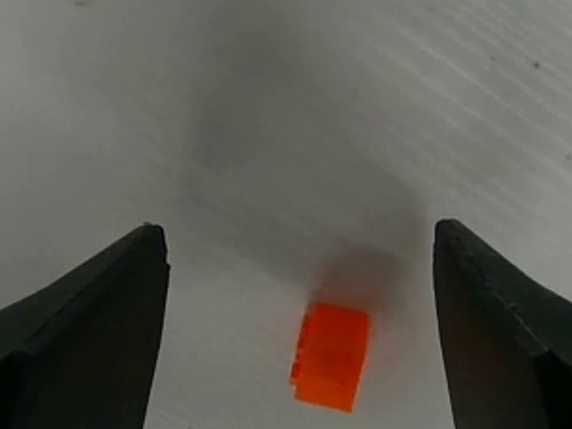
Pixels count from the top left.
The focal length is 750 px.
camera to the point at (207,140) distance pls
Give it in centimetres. 16.1 cm
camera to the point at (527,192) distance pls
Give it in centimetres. 15.6 cm
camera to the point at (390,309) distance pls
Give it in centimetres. 17.1 cm
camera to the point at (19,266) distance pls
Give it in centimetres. 18.0 cm
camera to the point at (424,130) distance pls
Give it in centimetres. 15.4 cm
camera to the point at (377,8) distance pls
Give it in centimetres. 14.5 cm
